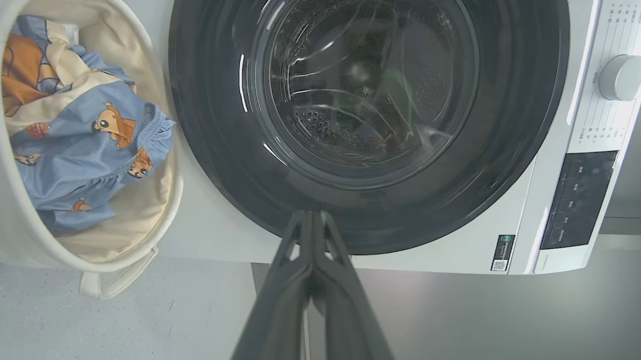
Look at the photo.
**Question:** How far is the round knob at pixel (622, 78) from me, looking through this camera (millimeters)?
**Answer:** 366mm

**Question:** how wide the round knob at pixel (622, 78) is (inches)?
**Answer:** 2.0in

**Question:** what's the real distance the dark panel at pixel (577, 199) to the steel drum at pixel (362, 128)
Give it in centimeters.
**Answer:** 32.7cm

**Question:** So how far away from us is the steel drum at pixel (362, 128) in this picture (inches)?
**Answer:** 18.4in

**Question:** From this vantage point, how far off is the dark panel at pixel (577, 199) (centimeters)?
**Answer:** 44.3cm

